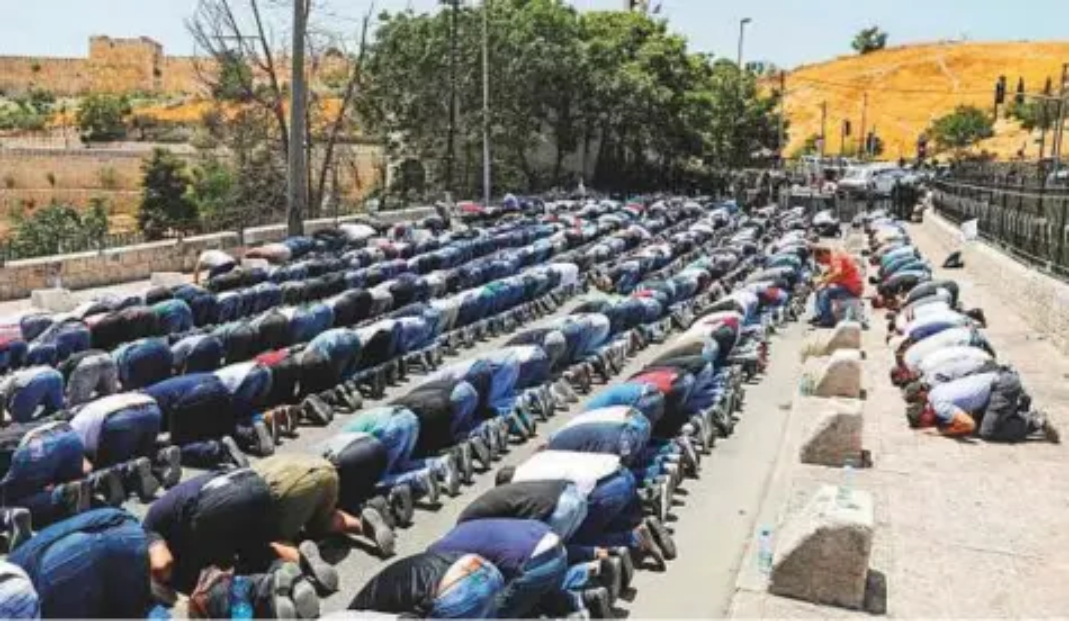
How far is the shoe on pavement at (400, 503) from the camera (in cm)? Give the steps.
Opposite edges: (396, 485), (406, 527)
Physical span ≈ 39.6 cm
Span in the image = √((406 − 396)² + (527 − 485)²) = 43 px
Focal length ≈ 1080 px
Distance from the camera = focal length × physical span / span in the image = 1080 × 39.6 / 43 = 994.6 cm
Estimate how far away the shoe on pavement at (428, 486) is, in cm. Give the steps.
Opposite edges: (426, 467), (436, 505)
Physical span ≈ 37.8 cm
Span in the image = √((436 − 426)² + (505 − 467)²) = 39 px
Distance from the camera = focal length × physical span / span in the image = 1080 × 37.8 / 39 = 1046.8 cm
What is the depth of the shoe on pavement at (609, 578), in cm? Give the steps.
Opposite edges: (612, 555), (613, 600)
Physical span ≈ 33.0 cm
Span in the image = √((613 − 612)² + (600 − 555)²) = 45 px
Distance from the camera = focal length × physical span / span in the image = 1080 × 33.0 / 45 = 792.0 cm
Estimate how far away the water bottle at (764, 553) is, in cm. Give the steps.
Opposite edges: (766, 528), (765, 573)
Physical span ≈ 34.7 cm
Span in the image = √((766 − 765)² + (573 − 528)²) = 45 px
Distance from the camera = focal length × physical span / span in the image = 1080 × 34.7 / 45 = 832.8 cm
